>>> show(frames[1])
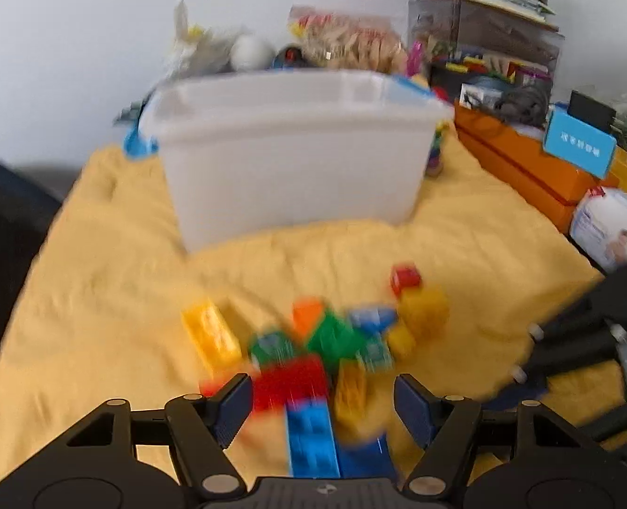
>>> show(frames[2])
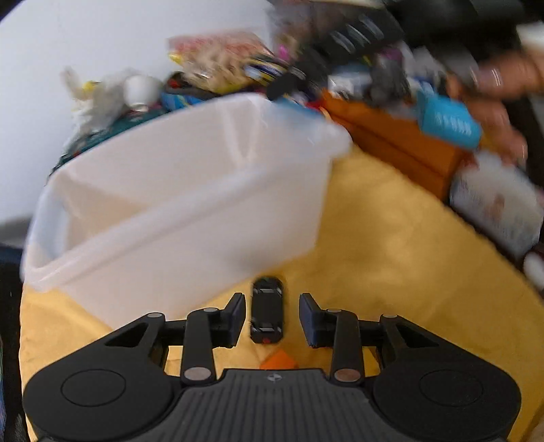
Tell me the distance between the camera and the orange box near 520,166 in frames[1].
about 438 millimetres
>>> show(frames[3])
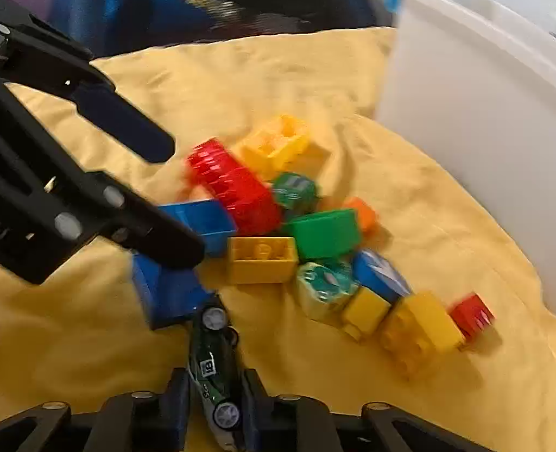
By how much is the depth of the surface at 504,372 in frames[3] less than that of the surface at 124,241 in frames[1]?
125 millimetres
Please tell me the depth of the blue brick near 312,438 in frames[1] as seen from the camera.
about 163 millimetres
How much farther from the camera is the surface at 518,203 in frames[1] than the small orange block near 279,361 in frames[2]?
219 millimetres
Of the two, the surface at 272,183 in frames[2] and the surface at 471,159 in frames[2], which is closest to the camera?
the surface at 272,183 in frames[2]
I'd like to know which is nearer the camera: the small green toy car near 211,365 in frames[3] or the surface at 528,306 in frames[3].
the small green toy car near 211,365 in frames[3]
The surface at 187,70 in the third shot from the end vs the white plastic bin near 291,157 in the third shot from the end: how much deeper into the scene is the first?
about 313 millimetres
